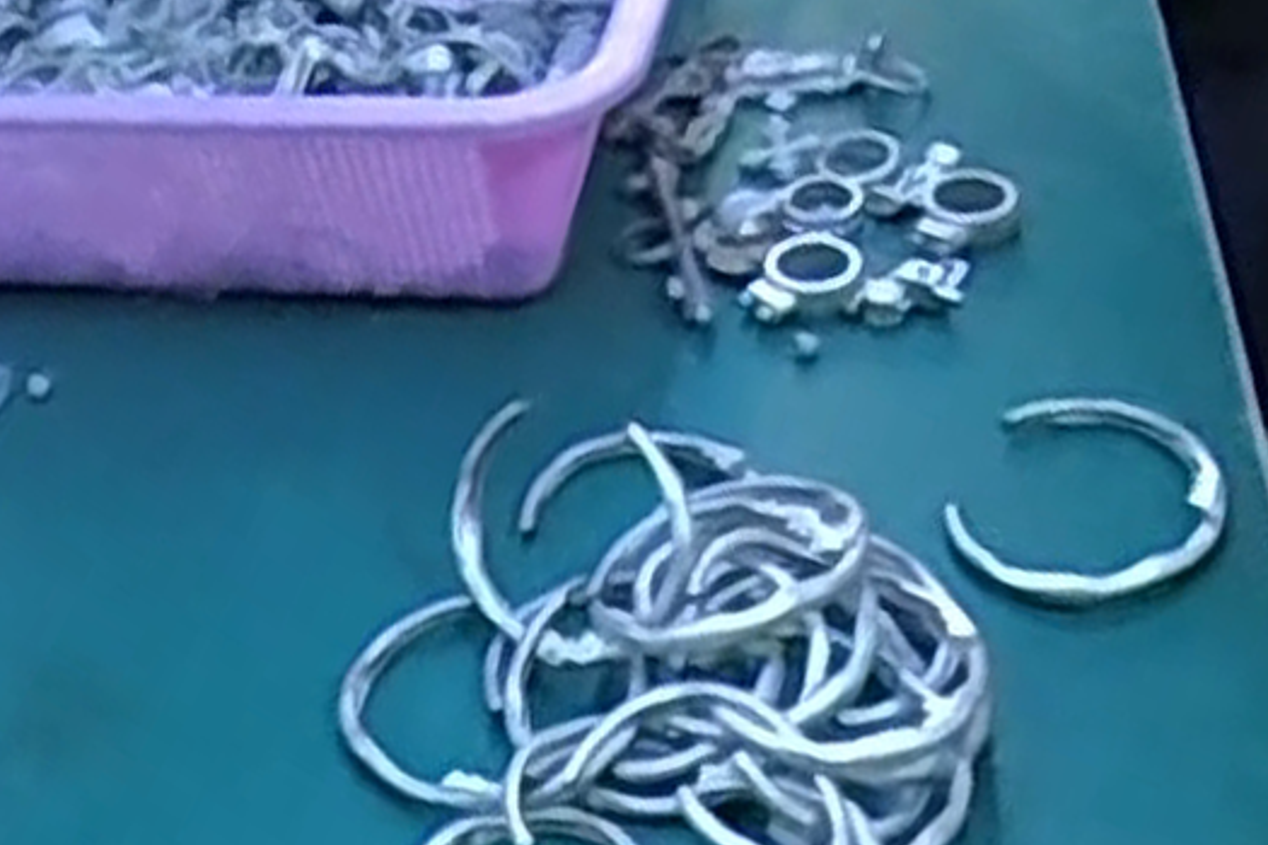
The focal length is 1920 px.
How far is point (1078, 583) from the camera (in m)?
0.441
